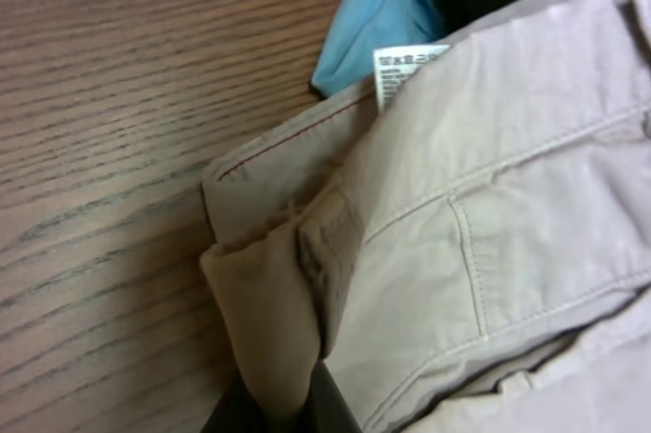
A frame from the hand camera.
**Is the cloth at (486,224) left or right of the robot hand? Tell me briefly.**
Should be right.

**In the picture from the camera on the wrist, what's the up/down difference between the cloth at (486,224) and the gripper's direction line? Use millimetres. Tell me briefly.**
Approximately 3 mm up.

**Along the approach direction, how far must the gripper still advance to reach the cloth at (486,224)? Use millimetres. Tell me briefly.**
About 81 mm.

